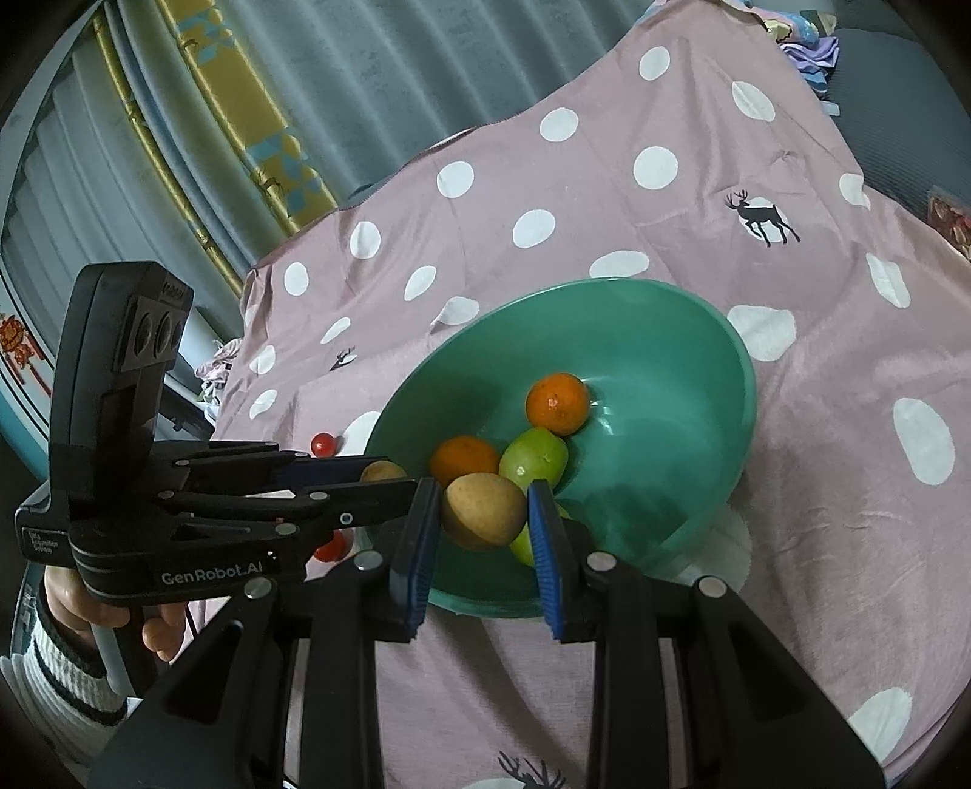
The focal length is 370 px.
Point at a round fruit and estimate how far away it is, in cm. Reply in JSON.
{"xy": [558, 401], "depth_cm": 22.9}
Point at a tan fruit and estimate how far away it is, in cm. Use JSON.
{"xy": [483, 508], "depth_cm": 10.7}
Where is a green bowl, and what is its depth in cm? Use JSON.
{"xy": [659, 453], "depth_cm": 19.9}
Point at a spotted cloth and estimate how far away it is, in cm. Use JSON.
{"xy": [689, 162], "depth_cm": 35.7}
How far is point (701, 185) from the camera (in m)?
0.35
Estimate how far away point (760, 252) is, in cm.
28.7
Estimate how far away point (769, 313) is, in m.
0.23
